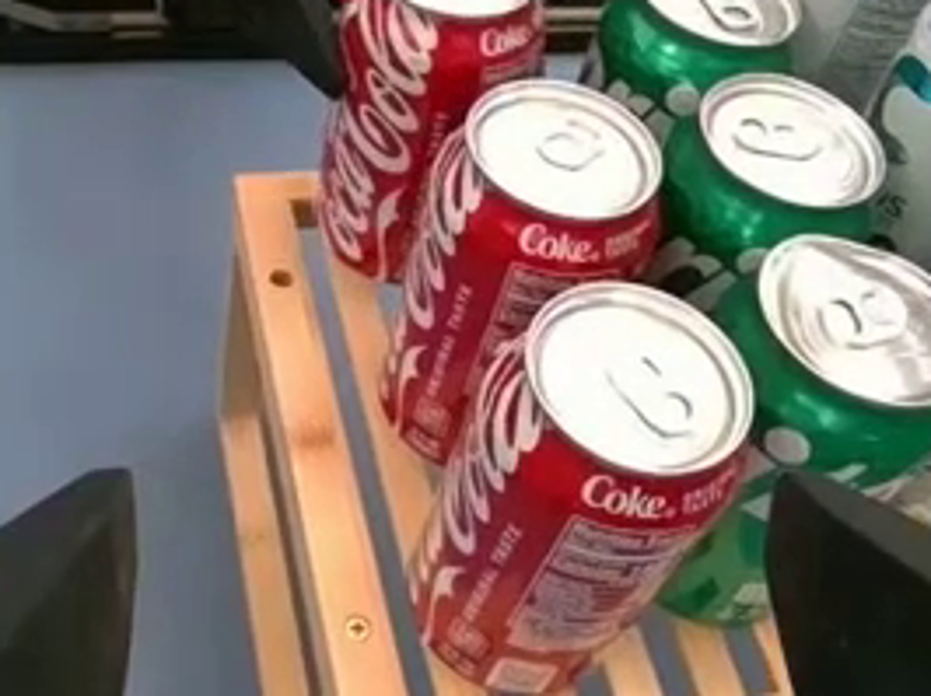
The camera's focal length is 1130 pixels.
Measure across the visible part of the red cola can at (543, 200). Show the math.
Real span: about 10.6 cm
Edge pixels: (388, 353), (631, 115)
Span in the image = sqrt((631 - 388)^2 + (353 - 115)^2) = 340 px
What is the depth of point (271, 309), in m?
0.417
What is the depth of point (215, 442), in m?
0.582
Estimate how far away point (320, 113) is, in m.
0.760
